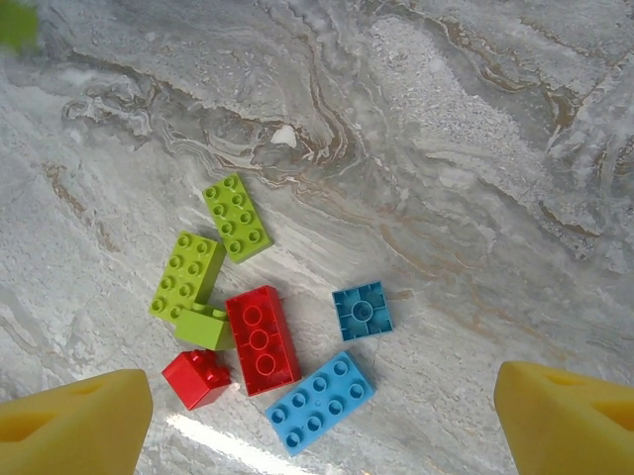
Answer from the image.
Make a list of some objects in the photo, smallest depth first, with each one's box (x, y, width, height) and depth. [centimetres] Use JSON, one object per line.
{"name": "light blue toy brick", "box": [265, 351, 109, 104], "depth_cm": 23.4}
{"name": "red toy brick", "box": [162, 350, 69, 60], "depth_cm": 24.1}
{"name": "light blue toy brick", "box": [333, 282, 60, 58], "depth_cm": 24.6}
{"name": "lime green toy brick", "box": [174, 304, 61, 47], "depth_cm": 24.8}
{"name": "red toy brick", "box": [226, 286, 75, 110], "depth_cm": 25.4}
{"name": "lime green toy brick", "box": [149, 232, 77, 91], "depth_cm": 27.4}
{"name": "lime green toy brick", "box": [203, 173, 69, 90], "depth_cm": 28.1}

